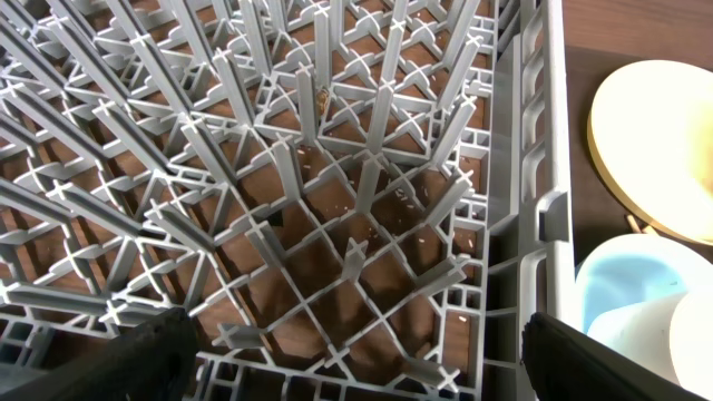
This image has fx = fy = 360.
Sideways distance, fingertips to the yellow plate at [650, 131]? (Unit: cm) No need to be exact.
right 27
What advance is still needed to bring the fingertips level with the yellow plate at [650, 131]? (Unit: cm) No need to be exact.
26
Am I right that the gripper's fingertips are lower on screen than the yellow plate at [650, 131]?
yes
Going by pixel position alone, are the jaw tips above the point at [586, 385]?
yes
